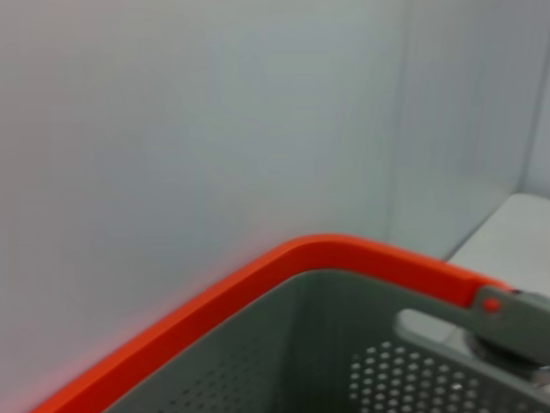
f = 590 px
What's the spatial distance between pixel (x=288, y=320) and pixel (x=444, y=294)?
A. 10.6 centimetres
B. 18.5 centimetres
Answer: A. 10.6 centimetres
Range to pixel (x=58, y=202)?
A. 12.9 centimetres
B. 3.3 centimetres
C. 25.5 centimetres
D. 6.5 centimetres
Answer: C. 25.5 centimetres
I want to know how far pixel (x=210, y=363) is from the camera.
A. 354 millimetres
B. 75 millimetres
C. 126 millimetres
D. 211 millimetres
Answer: A. 354 millimetres
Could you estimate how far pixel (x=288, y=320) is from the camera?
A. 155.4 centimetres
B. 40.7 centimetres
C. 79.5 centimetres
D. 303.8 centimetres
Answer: B. 40.7 centimetres
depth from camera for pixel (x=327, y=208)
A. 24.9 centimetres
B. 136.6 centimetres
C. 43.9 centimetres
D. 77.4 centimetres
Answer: C. 43.9 centimetres
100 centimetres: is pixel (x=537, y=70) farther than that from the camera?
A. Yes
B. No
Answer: B. No
